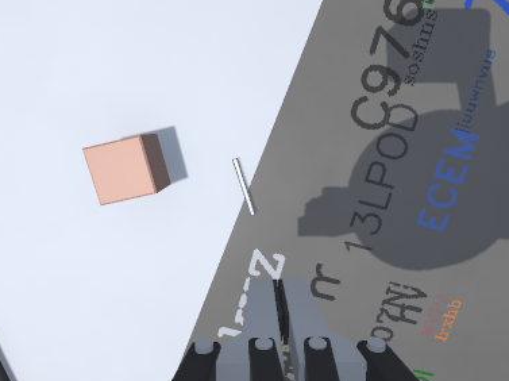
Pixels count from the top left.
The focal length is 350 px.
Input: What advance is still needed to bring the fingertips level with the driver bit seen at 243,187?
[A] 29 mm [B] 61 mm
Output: [B] 61 mm
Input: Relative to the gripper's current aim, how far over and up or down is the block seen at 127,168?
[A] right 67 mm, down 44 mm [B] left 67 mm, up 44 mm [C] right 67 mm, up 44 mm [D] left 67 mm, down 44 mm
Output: [B] left 67 mm, up 44 mm
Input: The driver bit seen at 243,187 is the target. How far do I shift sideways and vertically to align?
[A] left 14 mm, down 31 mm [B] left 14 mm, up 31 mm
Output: [B] left 14 mm, up 31 mm
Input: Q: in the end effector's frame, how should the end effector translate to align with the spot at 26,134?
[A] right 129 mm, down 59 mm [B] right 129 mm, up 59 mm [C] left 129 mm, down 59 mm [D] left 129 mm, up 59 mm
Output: [D] left 129 mm, up 59 mm
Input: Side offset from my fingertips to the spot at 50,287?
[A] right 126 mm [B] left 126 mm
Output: [B] left 126 mm
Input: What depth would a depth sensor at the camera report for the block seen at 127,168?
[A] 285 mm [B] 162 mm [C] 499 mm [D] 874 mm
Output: [B] 162 mm
